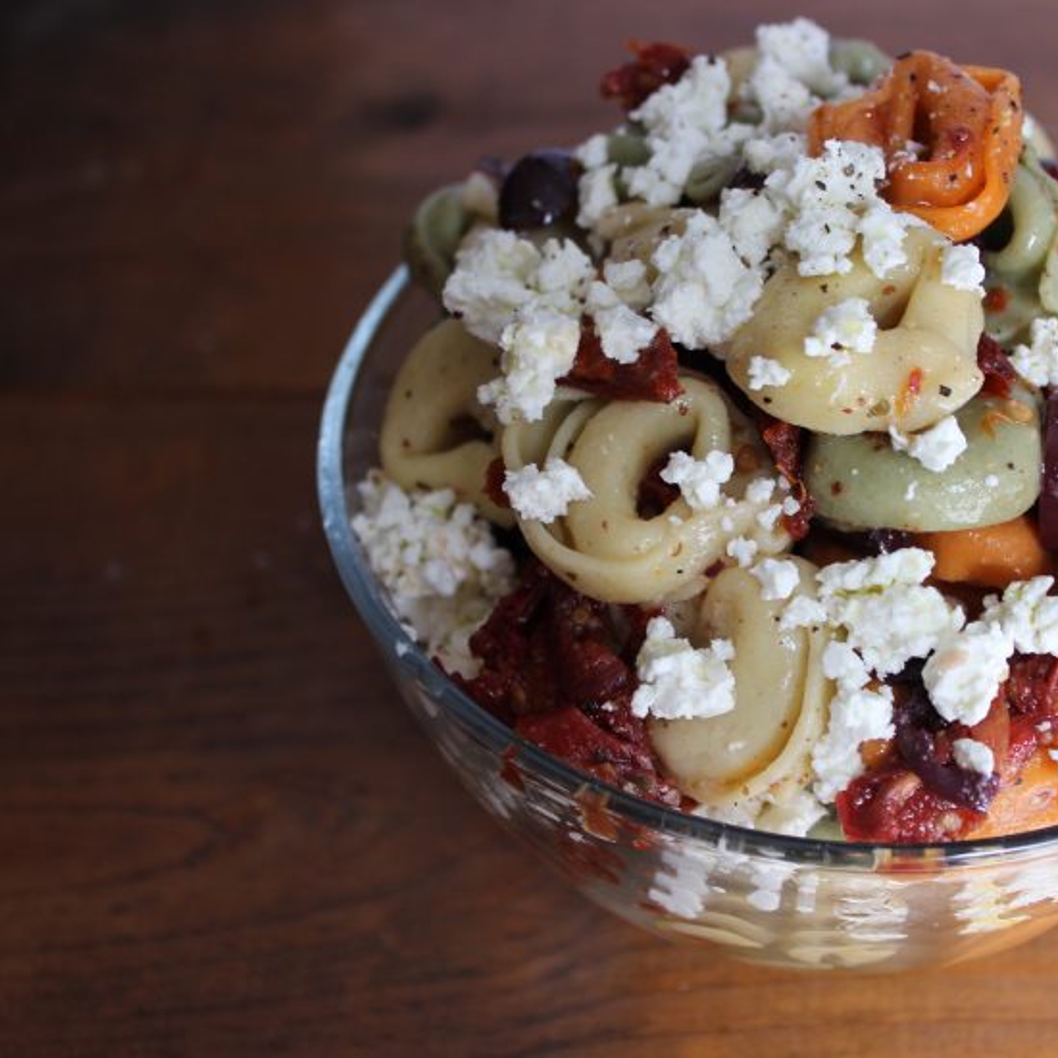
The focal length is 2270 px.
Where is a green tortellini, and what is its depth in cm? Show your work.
Position in the image: (928, 493)
Edges: (810, 493), (1041, 458)
Apparent size = √((1041 - 810)² + (493 - 458)²) = 234 px
Physical size ≈ 2.5 cm
Depth = focal length × physical size / apparent size = 2270 × 2.5 / 234 = 24.3 cm
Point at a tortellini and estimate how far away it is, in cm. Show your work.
Position in the image: (616, 479)
Edges: (508, 468), (778, 495)
Apparent size = √((778 - 508)² + (495 - 468)²) = 271 px
Physical size ≈ 3.0 cm
Depth = focal length × physical size / apparent size = 2270 × 3.0 / 271 = 25.1 cm
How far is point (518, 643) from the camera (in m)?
0.257
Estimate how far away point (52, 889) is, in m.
0.296
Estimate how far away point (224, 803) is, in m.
0.304
